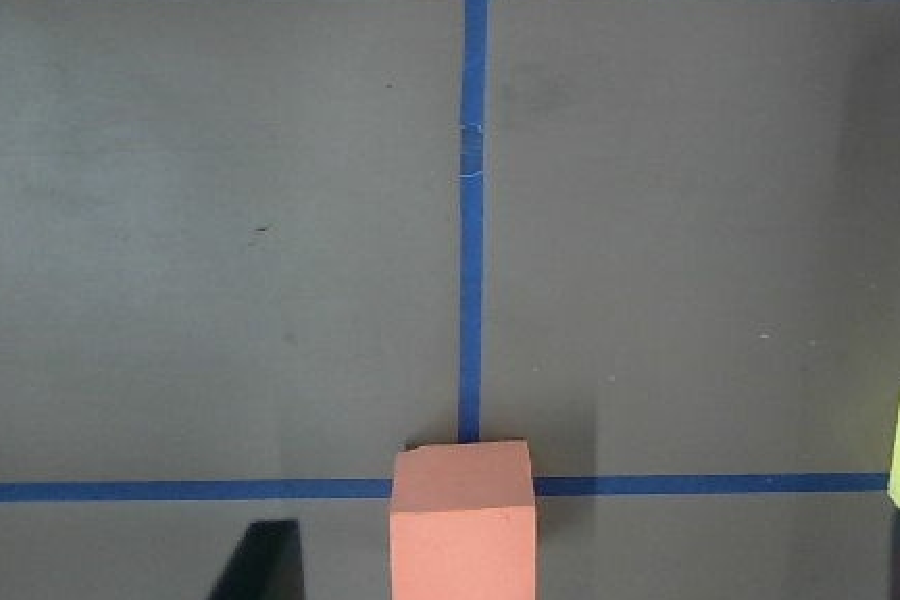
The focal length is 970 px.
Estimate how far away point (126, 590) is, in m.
0.471
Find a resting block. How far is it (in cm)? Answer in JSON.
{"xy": [461, 501], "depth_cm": 40.9}
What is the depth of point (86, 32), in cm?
40.6
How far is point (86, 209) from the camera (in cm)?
42.3
